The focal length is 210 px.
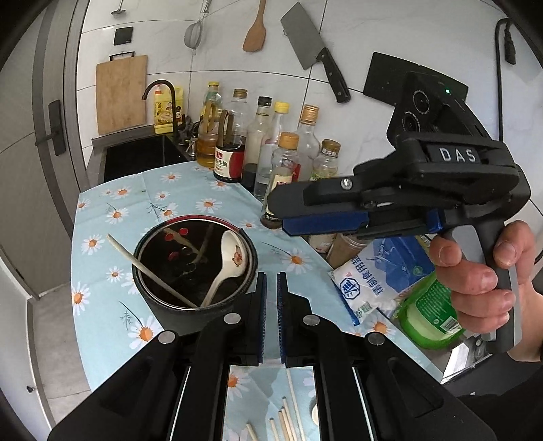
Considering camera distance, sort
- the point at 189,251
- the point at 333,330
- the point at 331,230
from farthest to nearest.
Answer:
the point at 189,251 > the point at 331,230 > the point at 333,330

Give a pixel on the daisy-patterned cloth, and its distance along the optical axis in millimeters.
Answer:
(112, 258), 309 millimeters

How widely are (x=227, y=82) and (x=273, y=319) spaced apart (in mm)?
716

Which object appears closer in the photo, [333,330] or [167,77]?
[333,330]

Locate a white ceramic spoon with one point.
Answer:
[227, 261]

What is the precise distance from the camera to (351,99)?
1.031 feet

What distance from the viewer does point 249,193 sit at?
21.37 inches

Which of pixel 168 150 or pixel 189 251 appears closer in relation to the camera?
pixel 189 251

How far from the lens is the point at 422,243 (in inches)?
10.70

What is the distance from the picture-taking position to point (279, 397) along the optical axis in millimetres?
203

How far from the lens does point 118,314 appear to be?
0.24 metres

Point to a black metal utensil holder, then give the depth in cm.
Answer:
(190, 271), 22.9 cm

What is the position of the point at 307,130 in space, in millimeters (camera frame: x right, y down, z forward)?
(67, -186, 372)

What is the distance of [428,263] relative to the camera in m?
0.25

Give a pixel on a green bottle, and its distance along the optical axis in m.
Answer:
(431,312), 0.252 m

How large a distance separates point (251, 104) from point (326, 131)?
0.28 m

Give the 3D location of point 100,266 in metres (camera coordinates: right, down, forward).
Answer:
(-0.320, 0.074, 0.289)

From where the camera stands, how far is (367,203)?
89 millimetres

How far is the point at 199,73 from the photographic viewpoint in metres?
0.73

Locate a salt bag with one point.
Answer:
(377, 275)

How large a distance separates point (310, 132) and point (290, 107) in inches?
4.50

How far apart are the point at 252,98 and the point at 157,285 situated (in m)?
0.56

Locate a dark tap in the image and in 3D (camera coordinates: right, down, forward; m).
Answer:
(174,107), at (-0.437, -0.531, 0.750)
